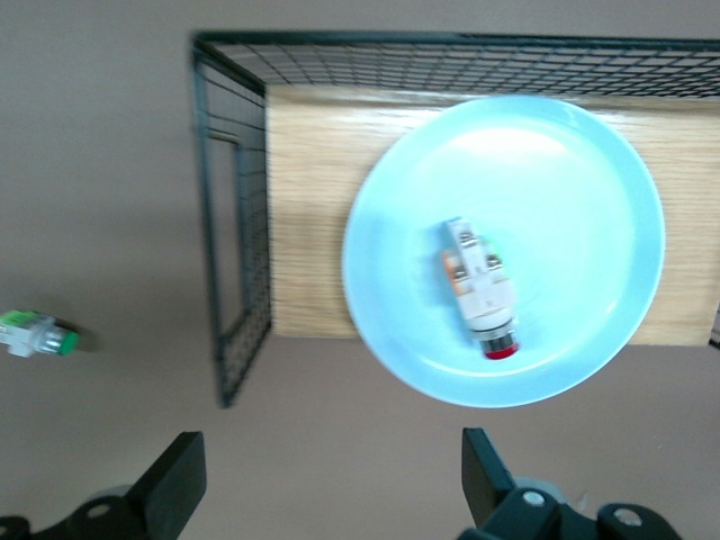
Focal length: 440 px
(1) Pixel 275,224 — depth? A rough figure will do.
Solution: ~26 cm
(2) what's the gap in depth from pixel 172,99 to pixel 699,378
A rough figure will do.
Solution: ~8 cm
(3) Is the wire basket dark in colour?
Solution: Yes, the wire basket is dark.
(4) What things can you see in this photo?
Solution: There is a pale-blue plate, a dark wire basket with a wooden base, a push-button part with a red end, another with a green end, and two dark gripper fingers.
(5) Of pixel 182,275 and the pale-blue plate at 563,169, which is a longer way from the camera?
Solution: pixel 182,275
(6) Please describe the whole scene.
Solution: A pale-blue plate sits over a dark wire basket with a light wooden base, and a push-button part with a red end lies on the plate. A similar part with a green end lies on the plain greyish surface to the left. Two dark gripper fingers reach in from the bottom edge.
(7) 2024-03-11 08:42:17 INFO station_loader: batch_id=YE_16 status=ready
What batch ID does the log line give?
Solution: The batch ID in the log line is YE_16.
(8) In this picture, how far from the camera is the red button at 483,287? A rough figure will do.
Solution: ~23 cm
